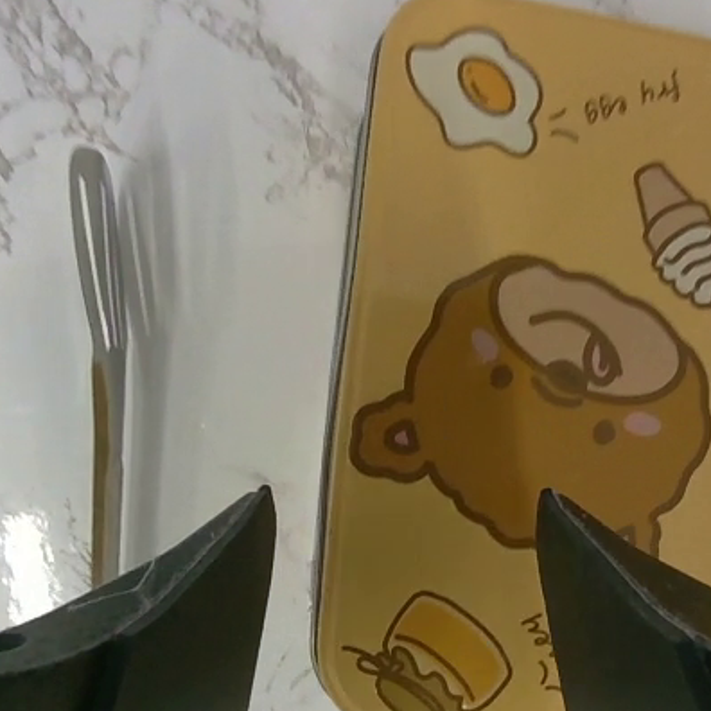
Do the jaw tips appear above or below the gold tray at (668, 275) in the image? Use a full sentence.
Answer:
In the image, the jaw tips are below the gold tray at (668, 275).
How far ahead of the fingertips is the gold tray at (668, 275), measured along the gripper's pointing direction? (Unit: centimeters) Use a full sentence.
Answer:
Along where the gripper points, the separation between its tips and the gold tray at (668, 275) is 6.2 centimeters.
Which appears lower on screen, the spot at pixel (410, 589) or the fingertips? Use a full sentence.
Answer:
In the picture, the spot at pixel (410, 589) appears lower than the fingertips.
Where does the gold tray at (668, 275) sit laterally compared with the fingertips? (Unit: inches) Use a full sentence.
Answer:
Lining my fingers up with the gold tray at (668, 275) takes a sideways move of 2.7 inches right.
